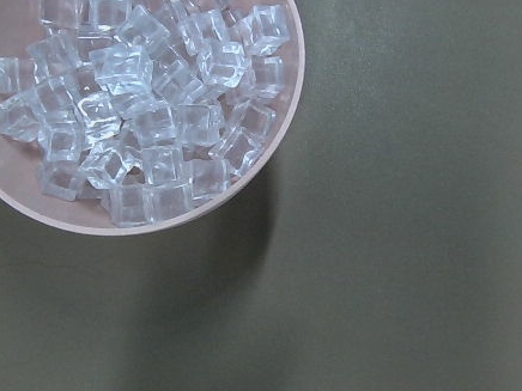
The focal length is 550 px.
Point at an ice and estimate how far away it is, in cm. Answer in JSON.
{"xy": [16, 78], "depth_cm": 34.4}
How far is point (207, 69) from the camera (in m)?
0.342
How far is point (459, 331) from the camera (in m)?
0.356
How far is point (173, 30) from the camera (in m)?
0.353
